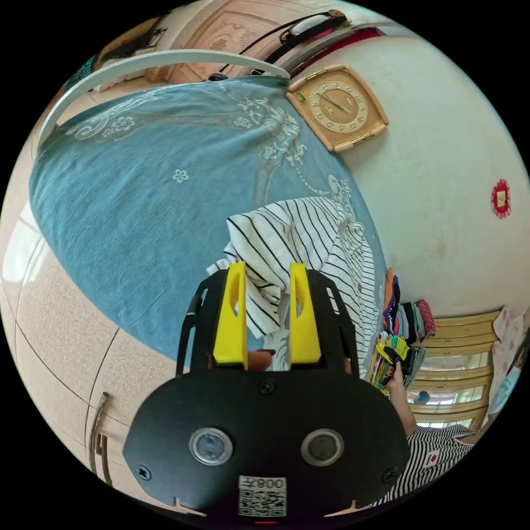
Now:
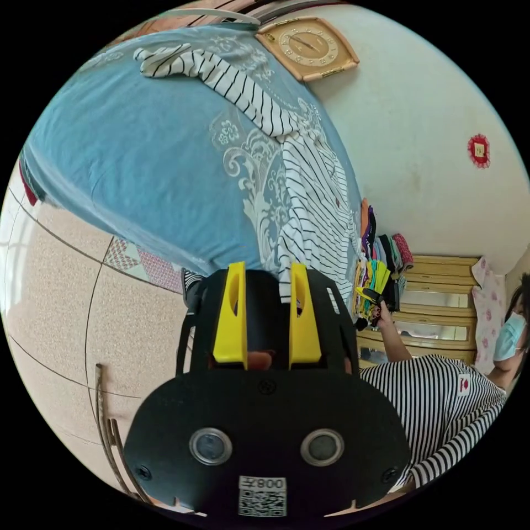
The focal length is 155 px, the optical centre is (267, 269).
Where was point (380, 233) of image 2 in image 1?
[404, 301]
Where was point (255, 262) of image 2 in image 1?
hidden
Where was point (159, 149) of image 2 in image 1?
[179, 316]
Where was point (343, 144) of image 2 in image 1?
[372, 215]
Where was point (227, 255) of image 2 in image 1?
hidden
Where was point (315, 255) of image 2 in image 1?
hidden
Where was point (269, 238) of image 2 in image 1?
hidden
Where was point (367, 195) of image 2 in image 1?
[393, 264]
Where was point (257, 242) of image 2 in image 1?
hidden
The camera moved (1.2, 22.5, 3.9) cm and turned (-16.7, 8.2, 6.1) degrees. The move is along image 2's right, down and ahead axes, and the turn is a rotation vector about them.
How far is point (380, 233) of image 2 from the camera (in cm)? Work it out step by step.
In image 1: (404, 301)
Lens distortion: too large to triangulate
Estimated depth ~ 180.6 cm
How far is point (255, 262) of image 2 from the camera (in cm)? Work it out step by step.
In image 1: hidden, so can't triangulate
Estimated depth ~ 34.9 cm
